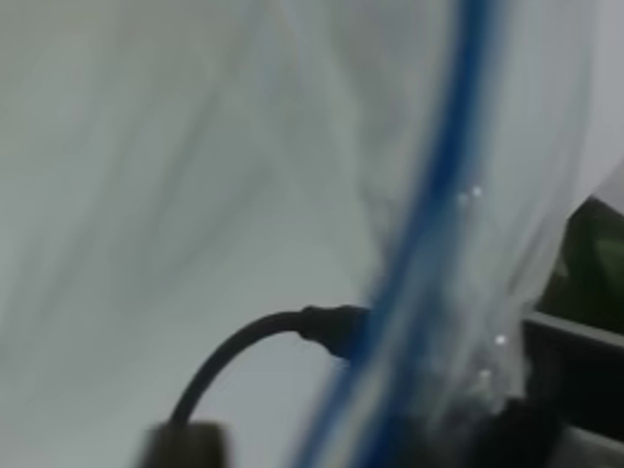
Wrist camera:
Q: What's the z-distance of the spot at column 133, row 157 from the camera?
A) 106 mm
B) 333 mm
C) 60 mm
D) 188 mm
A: B) 333 mm
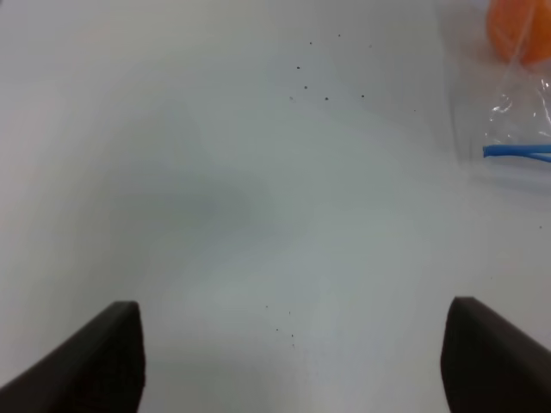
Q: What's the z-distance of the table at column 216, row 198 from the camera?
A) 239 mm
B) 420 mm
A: B) 420 mm
